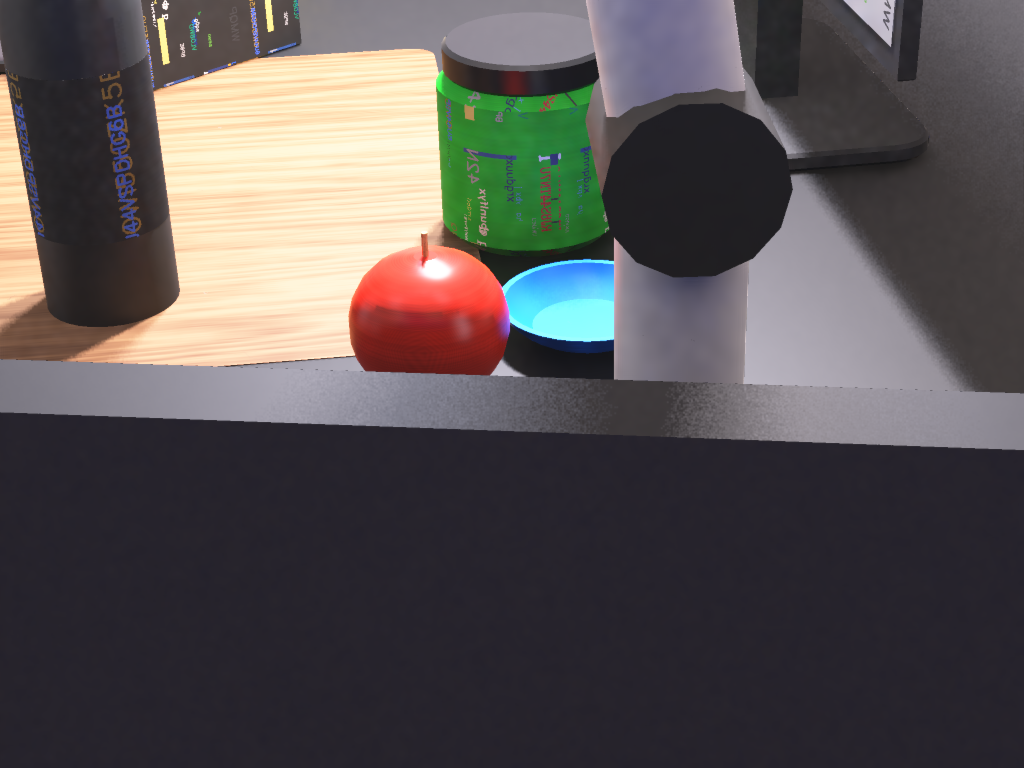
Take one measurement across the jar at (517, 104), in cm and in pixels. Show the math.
Actual size: about 11.9 cm
Edges: (512, 13), (527, 256)
Apparent size = sqrt((527 - 512)^2 + (256 - 13)^2) = 243 px
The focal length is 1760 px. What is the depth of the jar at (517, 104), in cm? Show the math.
Depth = focal length * actual size / apparent size = 1760 * 11.9 / 243 = 86.2 cm
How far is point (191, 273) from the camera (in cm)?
82.9
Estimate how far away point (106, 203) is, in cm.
75.6
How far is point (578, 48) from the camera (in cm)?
80.5
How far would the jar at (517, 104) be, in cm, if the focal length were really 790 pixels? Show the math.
Depth = focal length * actual size / apparent size = 790 * 11.9 / 243 = 38.7 cm
